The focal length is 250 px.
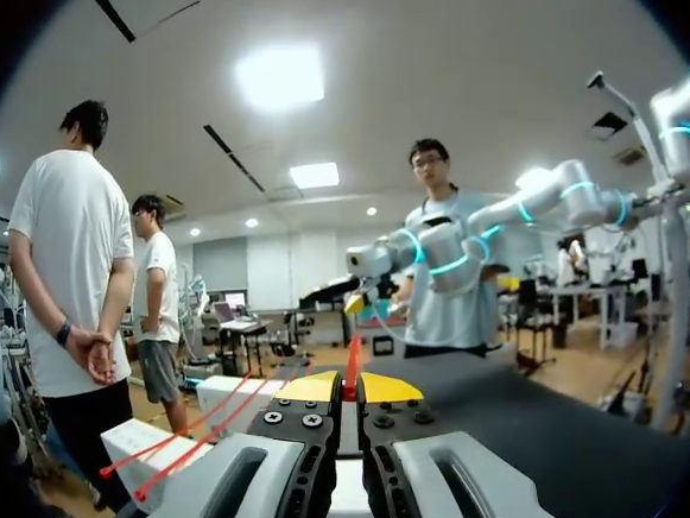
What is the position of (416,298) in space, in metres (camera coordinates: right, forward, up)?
(0.293, 0.999, -0.164)

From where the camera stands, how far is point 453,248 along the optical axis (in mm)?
556

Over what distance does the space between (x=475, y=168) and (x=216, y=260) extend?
5.64m

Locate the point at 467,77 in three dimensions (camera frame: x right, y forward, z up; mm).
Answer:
(1003, 1513, 1527)

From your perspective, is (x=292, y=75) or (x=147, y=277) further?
(x=292, y=75)

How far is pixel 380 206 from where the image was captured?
4.40m

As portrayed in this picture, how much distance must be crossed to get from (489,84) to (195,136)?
111.03 inches

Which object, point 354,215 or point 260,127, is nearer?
point 260,127

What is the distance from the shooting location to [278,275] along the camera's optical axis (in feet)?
17.45

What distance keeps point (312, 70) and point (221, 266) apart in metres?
5.04

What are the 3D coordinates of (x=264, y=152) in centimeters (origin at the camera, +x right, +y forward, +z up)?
(-92.6, 259.4, 121.5)

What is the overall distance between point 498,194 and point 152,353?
5.37m

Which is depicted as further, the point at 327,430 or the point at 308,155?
the point at 308,155

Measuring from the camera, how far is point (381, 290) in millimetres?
576

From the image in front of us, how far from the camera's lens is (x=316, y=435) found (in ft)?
0.20

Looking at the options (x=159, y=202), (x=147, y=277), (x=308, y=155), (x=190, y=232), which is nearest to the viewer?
(x=147, y=277)

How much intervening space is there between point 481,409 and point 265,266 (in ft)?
17.67

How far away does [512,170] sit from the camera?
311.9 cm

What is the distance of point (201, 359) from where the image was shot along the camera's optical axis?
234.5 centimetres

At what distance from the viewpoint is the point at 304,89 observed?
1.64 meters

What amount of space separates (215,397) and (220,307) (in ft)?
7.72

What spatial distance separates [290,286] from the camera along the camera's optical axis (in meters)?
5.27

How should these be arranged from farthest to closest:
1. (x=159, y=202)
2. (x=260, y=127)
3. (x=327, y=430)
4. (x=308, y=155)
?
(x=308, y=155), (x=260, y=127), (x=159, y=202), (x=327, y=430)
